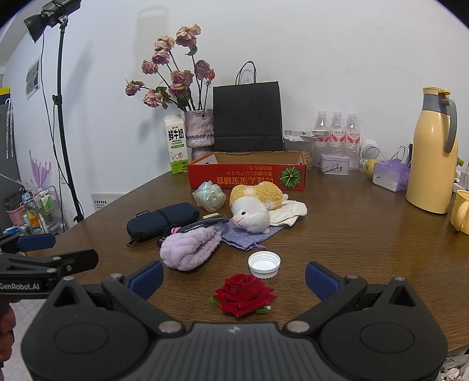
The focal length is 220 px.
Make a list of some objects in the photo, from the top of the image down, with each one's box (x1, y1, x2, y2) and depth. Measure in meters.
red rose flower: [205, 69, 215, 84]; 0.597 m
black paper bag: [213, 82, 283, 152]; 0.729 m
marble flower vase: [184, 109, 214, 161]; 0.771 m
clear plastic water bottle: [313, 110, 331, 168]; 0.742 m
clear plastic water bottle: [331, 111, 346, 155]; 0.712 m
clear plastic water bottle: [345, 113, 360, 170]; 0.699 m
milk carton: [164, 114, 188, 174]; 0.760 m
red cardboard box: [188, 152, 306, 190]; 0.535 m
plush sheep toy: [230, 181, 288, 233]; 0.357 m
crumpled clear plastic bag: [192, 181, 226, 212]; 0.438 m
white plastic bottle cap: [248, 251, 281, 279]; 0.265 m
red rose flower: [213, 274, 277, 317]; 0.202 m

